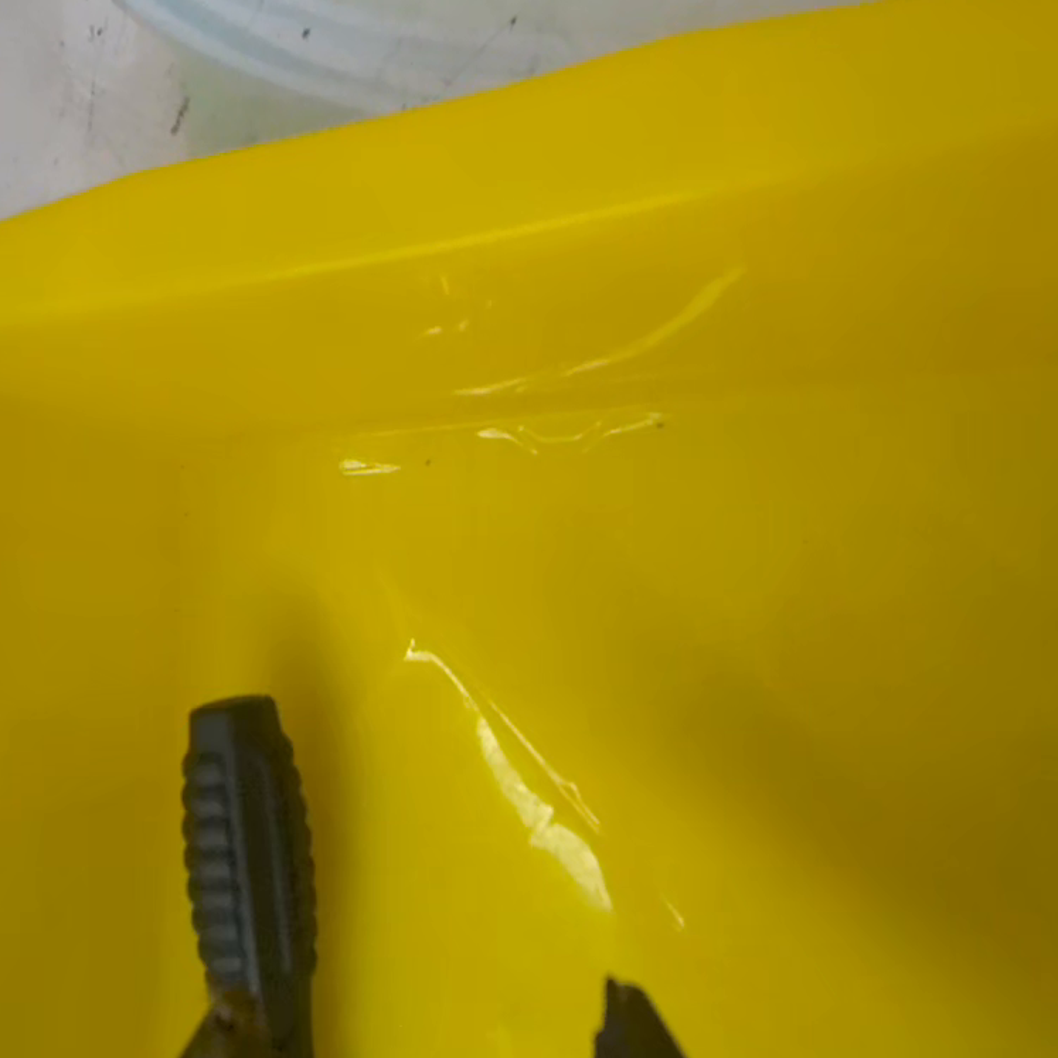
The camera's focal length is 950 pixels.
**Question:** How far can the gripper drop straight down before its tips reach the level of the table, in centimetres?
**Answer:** roughly 7.1 centimetres

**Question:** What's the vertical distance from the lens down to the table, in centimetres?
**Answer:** roughly 16.1 centimetres

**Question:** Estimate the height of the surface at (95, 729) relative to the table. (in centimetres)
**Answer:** roughly 3.0 centimetres

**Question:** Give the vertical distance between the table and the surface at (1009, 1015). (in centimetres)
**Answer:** roughly 0.0 centimetres

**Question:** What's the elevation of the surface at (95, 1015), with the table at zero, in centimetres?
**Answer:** roughly 2.4 centimetres

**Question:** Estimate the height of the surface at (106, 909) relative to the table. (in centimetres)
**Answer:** roughly 2.4 centimetres

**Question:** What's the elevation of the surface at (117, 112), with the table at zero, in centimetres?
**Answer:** roughly 0.0 centimetres

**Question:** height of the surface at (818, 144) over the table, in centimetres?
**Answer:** roughly 7.1 centimetres

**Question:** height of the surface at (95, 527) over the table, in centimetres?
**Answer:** roughly 3.4 centimetres

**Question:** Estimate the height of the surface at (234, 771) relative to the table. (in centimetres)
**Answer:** roughly 3.3 centimetres

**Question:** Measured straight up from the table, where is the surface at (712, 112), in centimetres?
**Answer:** roughly 7.2 centimetres

